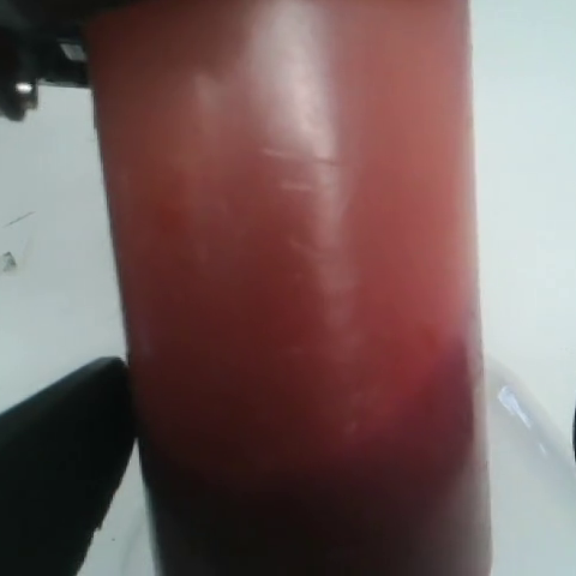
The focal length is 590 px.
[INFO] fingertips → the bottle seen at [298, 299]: 0.045m.
